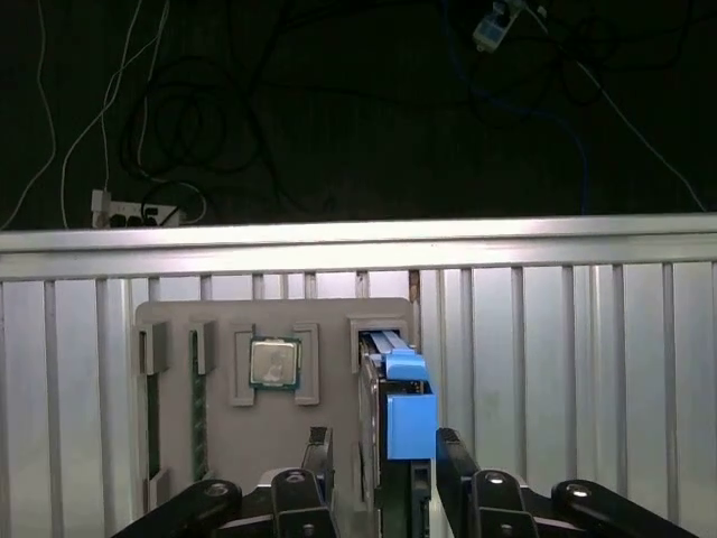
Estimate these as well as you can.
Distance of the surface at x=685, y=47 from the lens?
117.7 centimetres.

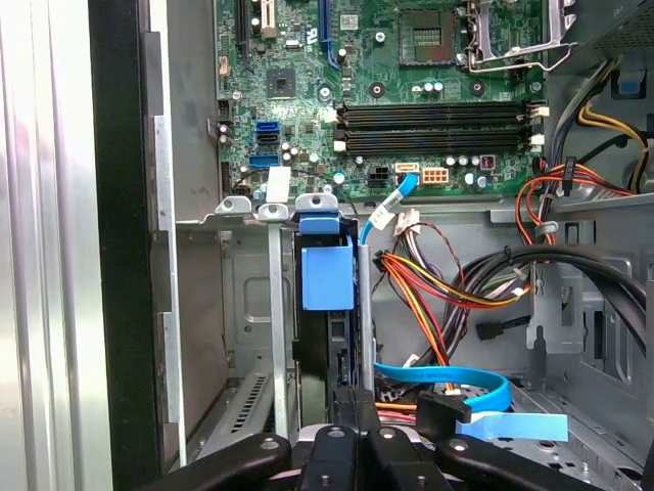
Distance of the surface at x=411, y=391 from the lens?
24.9 centimetres.

